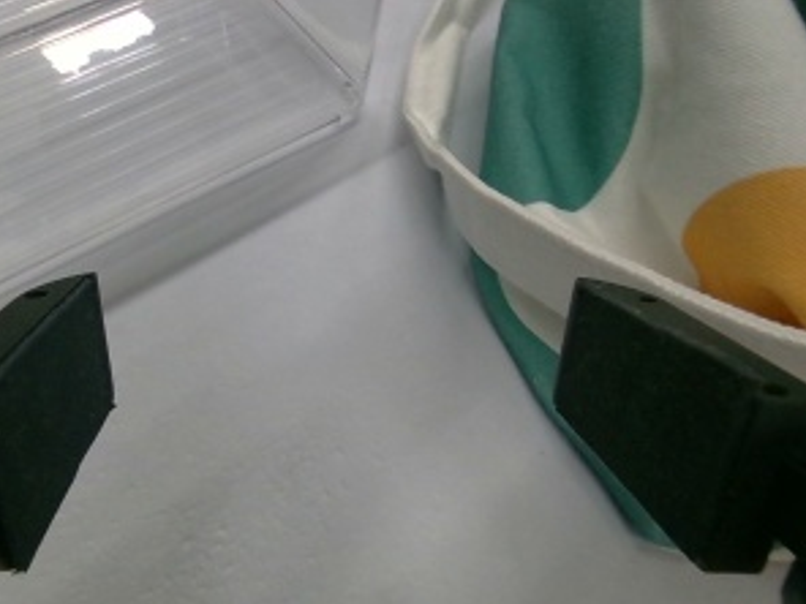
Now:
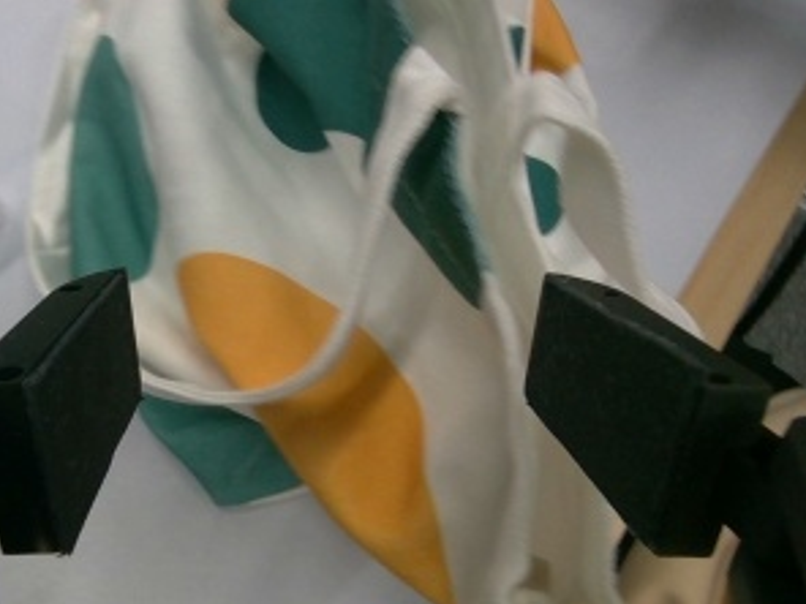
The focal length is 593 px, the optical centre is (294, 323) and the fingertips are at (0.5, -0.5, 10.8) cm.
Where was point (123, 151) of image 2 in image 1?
[593, 41]
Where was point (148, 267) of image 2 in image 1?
[591, 198]
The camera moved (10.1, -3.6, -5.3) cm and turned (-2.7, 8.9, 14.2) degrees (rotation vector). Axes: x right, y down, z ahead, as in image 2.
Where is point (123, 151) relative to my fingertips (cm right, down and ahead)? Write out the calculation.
In image 1: (593, 41)
Lens distortion: small
Without the rotation = (593, 41) rotated by (2.7, -8.9, -14.2) degrees = (415, -30)
Shift in x = 415 - 123 = 292 px
Pixels from centre = 415 - 294 = 121 px
Depth = (focal length × move right - pixels from centre × move ahead) / shift = (593 × 10.1 - 121 × (-5.3)) / 292 = (5989.3 - (-641.3)) / 292 = 6630.6 / 292 = 22.7 cm
Right of the camera = (x - centre x) × depth / focal length = (123 - 294) × 22.7 / 593 = -6.5 cm
Down from the camera = (y - centre y) × depth / focal length = (151 - 323) × 22.7 / 593 = -6.6 cm
From the fingertips = (right, down, depth) - fingertips = (-6.5, -6.6, 22.7) - (0.5, -0.5, 10.8) = (-7.0, -6.1, 11.9) cm
Would the fingertips close on that exact spot? no
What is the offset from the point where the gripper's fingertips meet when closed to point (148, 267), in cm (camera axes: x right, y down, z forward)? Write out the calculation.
In image 1: (591, 198)
Lens distortion: small
Without the rotation = (591, 198) rotated by (2.7, -8.9, -14.2) degrees = (447, 122)
Shift in x = 447 - 148 = 299 px
Pixels from centre = 447 - 294 = 153 px
Depth = (focal length × move right - pixels from centre × move ahead) / shift = (593 × 10.1 - 153 × (-5.3)) / 299 = (5989.3 - (-810.9)) / 299 = 6800.2 / 299 = 22.7 cm
Right of the camera = (x - centre x) × depth / focal length = (148 - 294) × 22.7 / 593 = -5.6 cm
Down from the camera = (y - centre y) × depth / focal length = (267 - 323) × 22.7 / 593 = -2.1 cm
From the fingertips = (right, down, depth) - fingertips = (-5.6, -2.1, 22.7) - (0.5, -0.5, 10.8) = (-6.1, -1.6, 11.9) cm
Would the fingertips close on that exact spot? no
